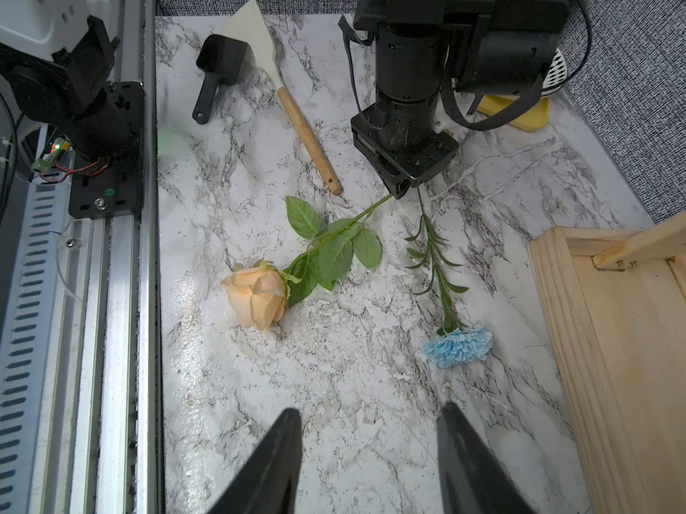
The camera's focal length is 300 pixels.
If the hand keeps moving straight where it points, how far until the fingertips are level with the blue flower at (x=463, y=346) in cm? 17.2 centimeters
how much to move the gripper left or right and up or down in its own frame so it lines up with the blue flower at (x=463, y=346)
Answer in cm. right: 9.4 centimeters / down: 12.3 centimeters
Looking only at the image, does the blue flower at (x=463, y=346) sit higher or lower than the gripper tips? higher
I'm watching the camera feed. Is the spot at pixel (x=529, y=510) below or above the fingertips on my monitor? below
